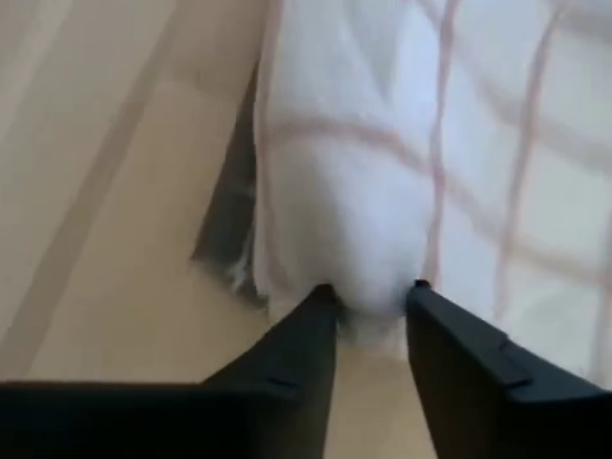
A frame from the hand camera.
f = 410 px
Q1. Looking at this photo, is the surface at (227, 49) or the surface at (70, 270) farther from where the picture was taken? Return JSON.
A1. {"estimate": "surface at (227, 49)"}

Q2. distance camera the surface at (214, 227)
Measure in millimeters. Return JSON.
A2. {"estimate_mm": 188}

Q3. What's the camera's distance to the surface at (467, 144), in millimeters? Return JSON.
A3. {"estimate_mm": 175}

